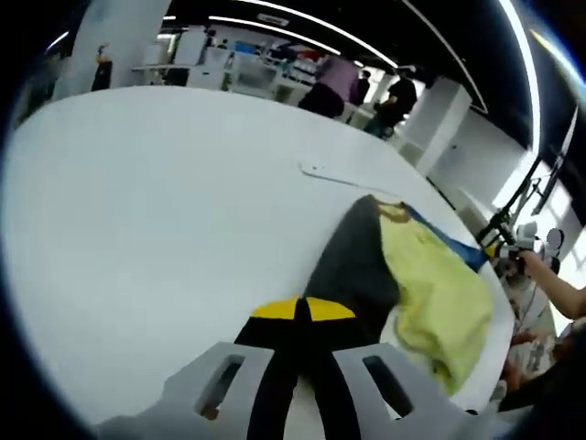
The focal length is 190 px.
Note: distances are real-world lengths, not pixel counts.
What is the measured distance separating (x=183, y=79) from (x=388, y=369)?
245.3 cm

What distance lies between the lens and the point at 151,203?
7.09 inches

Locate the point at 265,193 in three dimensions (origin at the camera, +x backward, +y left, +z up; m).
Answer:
(-0.269, 0.050, 0.030)

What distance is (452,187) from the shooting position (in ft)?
12.12

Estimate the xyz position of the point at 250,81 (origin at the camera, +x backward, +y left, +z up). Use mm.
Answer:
(-1679, 544, 1445)

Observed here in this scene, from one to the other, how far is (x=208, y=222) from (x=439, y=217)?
0.61 m

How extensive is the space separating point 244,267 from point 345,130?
31.39 inches

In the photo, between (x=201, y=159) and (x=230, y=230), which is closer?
(x=230, y=230)

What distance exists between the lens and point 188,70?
129.9 cm

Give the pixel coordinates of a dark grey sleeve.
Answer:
(353, 261)

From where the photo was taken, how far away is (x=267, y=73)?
166.4cm

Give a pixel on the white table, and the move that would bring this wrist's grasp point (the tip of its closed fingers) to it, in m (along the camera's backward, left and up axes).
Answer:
(137,211), offset (-0.039, 0.183, 0.055)

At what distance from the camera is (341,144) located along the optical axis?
1.953 ft

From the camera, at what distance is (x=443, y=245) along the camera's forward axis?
0.34m

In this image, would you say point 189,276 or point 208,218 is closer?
point 189,276

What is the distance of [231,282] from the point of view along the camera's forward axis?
0.16 meters

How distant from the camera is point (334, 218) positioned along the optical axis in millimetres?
288

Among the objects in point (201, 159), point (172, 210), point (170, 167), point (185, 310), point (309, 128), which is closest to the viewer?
point (185, 310)

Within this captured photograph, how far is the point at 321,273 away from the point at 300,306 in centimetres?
9.6
